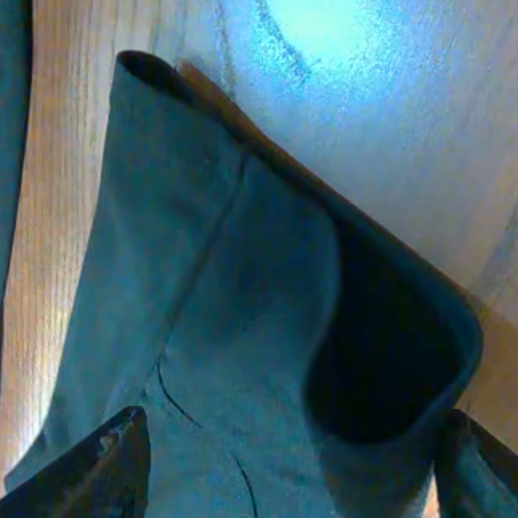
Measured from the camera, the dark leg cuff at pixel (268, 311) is 12.3 cm away.
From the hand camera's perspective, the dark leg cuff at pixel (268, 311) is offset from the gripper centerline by 0.9 cm up.
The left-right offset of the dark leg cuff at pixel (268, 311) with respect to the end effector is 0.6 cm left.
